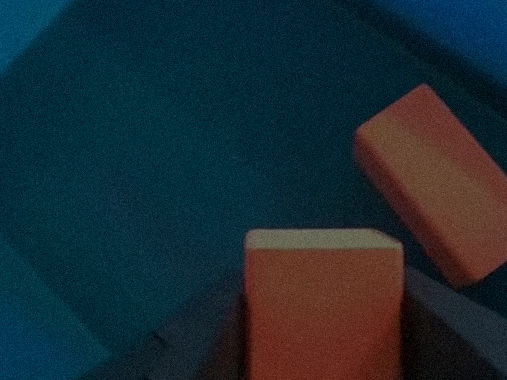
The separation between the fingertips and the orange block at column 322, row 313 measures 0.7 inches.
